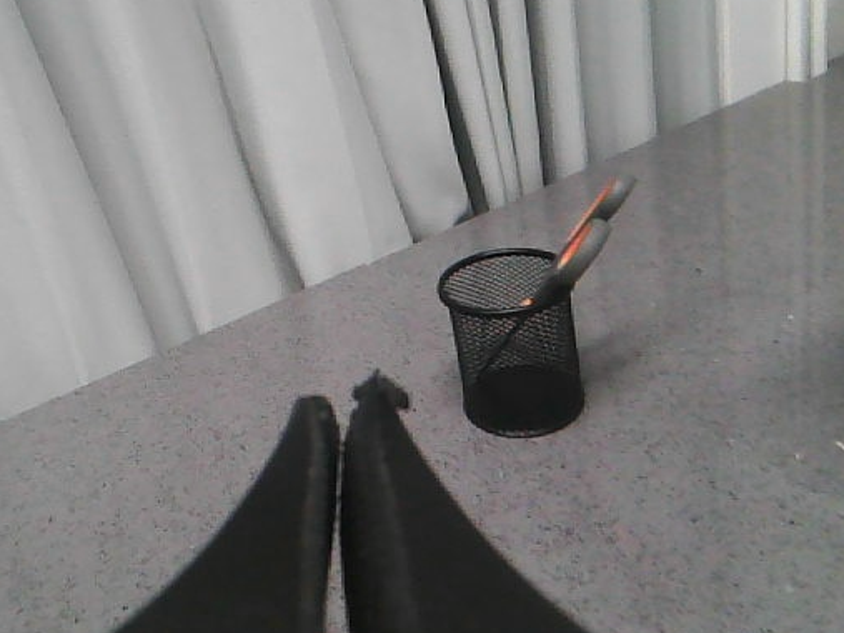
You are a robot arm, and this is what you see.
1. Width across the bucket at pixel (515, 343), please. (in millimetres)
Approximately 74 mm.
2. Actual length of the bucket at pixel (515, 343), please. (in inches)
Approximately 5 in.
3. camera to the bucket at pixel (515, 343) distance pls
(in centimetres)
Approximately 51 cm.
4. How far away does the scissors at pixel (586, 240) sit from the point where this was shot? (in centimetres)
Approximately 49 cm.
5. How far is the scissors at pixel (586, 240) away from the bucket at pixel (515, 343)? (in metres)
Approximately 0.08 m.
